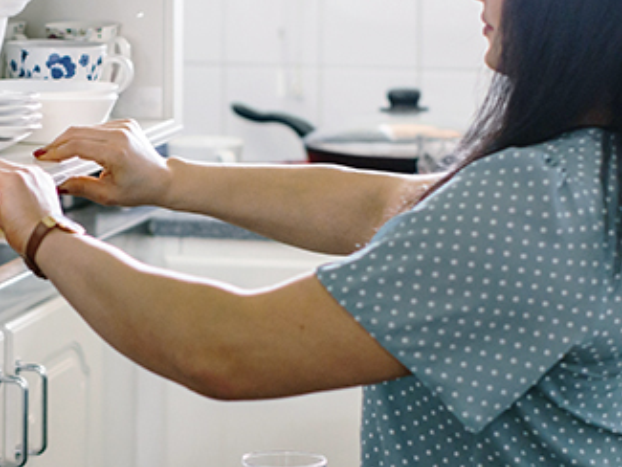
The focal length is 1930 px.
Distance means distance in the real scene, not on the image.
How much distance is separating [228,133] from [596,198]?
203 cm

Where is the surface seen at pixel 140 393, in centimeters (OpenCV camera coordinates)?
(-25, 24, 287)

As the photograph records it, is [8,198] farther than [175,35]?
No

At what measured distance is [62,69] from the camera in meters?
2.44

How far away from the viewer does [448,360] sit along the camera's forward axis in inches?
56.9

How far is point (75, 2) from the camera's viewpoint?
2.60 m

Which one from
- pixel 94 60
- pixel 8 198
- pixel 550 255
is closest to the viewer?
pixel 550 255

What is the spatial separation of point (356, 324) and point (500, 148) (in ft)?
0.65

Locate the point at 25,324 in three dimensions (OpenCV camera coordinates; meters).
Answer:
(-0.34, 0.11, 2.26)

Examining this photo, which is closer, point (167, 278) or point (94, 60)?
point (167, 278)

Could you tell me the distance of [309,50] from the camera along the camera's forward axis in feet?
11.3

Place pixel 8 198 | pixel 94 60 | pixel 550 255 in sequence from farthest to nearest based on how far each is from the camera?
pixel 94 60 → pixel 8 198 → pixel 550 255

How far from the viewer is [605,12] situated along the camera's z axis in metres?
1.52

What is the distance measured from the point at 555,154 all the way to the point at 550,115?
56 mm

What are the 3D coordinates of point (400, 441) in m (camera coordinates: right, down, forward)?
(0.07, 0.17, 1.56)

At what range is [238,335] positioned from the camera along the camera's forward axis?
1486 mm

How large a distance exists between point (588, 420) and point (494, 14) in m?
0.34

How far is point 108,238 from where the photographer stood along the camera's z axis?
2.69 metres

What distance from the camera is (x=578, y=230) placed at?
145 centimetres

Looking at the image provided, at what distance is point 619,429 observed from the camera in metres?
1.54

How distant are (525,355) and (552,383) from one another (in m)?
0.07

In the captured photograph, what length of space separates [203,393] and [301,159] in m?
1.86

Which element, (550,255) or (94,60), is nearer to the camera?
(550,255)
